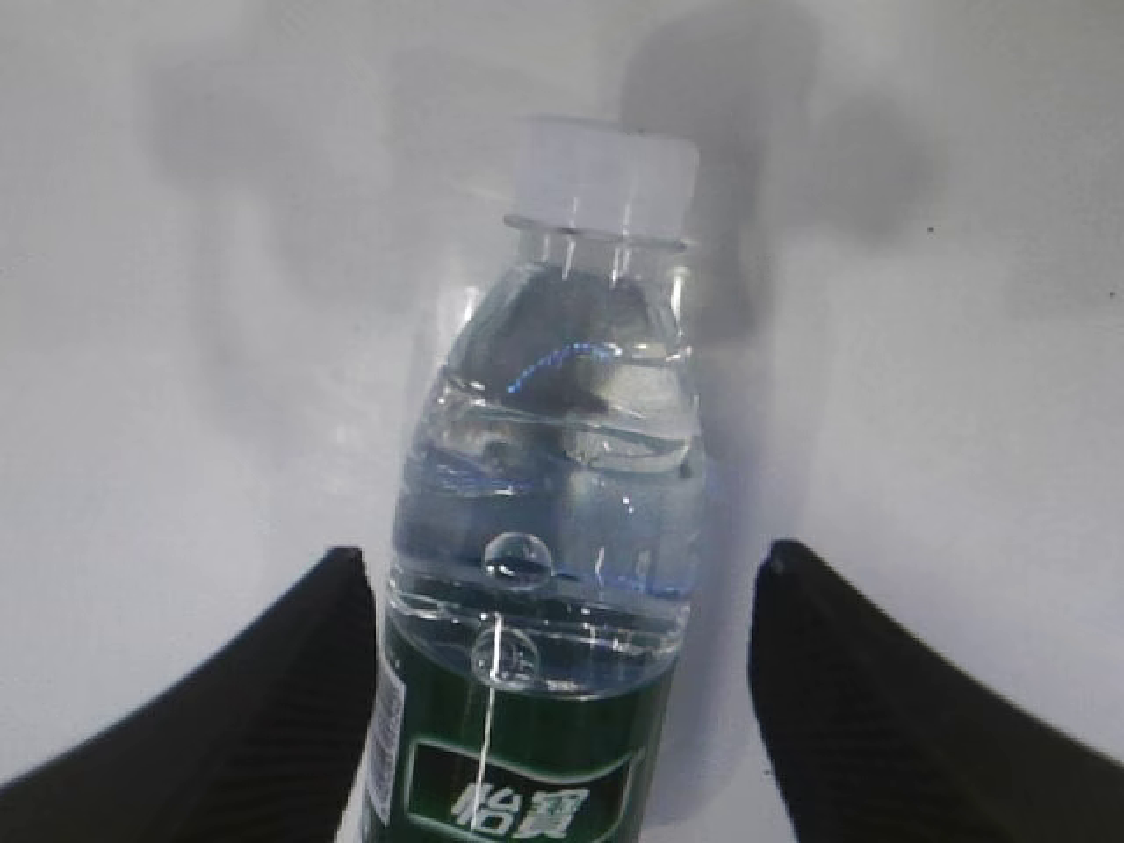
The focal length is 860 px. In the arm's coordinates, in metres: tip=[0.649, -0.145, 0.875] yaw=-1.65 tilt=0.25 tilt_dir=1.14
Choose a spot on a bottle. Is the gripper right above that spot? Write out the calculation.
Bottle: pixel (548, 518)
Spot straight below the gripper: (590, 485)
Offset right in the picture ≈ -0.007 m
Offset up in the picture ≈ -0.006 m
Picture right, in the arm's axes = (cos(yaw), sin(yaw)) = (cos(-1.65), sin(-1.65)) = (-0.079, -0.997)
Picture up, in the arm's axes = (-sin(yaw), cos(yaw)) = (0.997, -0.079)
Move = offset right × picture right + offset up × picture up = -0.007 × (-0.079, -0.997) + (-0.006) × (0.997, -0.079) = (-0.005, 0.007) m
New position = tip + move = (0.649, -0.145) + (-0.005, 0.007) = (0.644, -0.138) m
Length of the move = √((-0.005)² + 0.007²) = 0.009 m
Lined up (within 0.02 m)? 0.009 < 0.02, so yes
